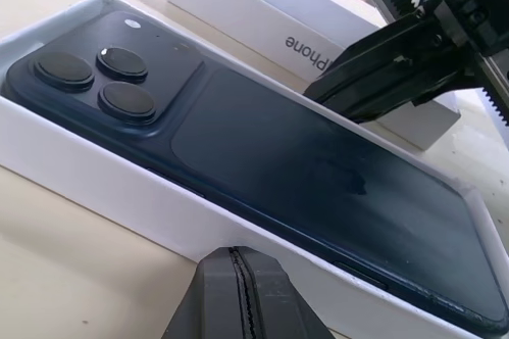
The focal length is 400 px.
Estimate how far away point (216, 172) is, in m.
0.102
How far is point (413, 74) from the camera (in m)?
0.164
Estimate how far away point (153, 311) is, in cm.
9.5
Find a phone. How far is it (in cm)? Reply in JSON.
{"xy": [129, 85], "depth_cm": 10.9}
